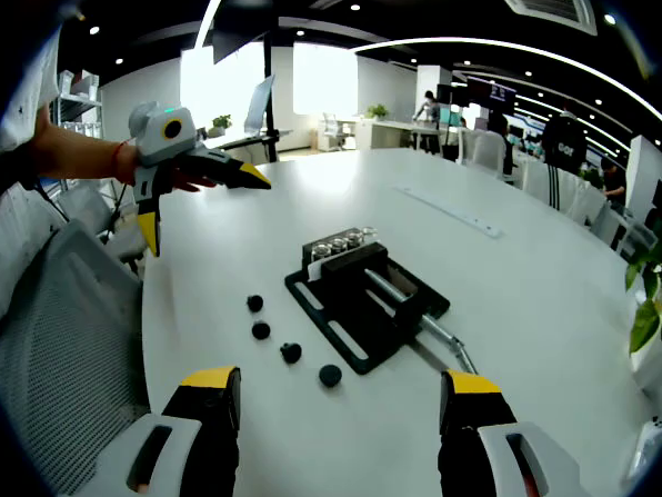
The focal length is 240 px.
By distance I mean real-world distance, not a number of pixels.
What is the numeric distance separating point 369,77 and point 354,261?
612.6 centimetres

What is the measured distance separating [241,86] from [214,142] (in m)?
3.67

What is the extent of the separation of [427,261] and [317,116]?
5.14 metres

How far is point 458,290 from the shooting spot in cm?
27.2

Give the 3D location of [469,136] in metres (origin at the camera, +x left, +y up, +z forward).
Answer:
(-1.244, 1.040, 1.704)

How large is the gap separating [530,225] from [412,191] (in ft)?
1.13

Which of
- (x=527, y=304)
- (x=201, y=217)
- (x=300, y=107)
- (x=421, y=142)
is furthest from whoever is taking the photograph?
(x=300, y=107)

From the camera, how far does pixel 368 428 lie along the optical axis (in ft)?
0.47

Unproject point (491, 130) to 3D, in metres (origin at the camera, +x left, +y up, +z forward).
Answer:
(-1.514, 1.151, 1.662)

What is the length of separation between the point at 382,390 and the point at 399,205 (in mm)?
401

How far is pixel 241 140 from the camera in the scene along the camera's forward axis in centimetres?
76.3

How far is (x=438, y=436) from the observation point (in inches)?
5.08

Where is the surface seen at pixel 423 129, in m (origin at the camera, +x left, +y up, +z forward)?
(-1.522, 1.995, 3.356)

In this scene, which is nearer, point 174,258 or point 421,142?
point 174,258

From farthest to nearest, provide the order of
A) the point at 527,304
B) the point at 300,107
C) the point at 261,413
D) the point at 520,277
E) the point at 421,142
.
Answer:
the point at 300,107 > the point at 421,142 > the point at 520,277 > the point at 527,304 > the point at 261,413

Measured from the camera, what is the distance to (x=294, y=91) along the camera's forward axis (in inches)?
159.17

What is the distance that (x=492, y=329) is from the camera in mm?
215

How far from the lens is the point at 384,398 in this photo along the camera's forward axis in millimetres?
164

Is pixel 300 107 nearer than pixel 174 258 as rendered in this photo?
No

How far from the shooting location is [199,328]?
0.22 metres

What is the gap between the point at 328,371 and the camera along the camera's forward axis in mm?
173

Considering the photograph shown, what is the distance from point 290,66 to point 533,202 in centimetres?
495.5
